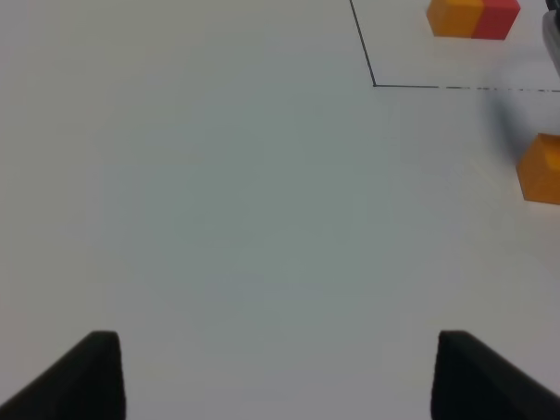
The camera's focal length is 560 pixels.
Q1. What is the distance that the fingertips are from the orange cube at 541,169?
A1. 39.9 cm

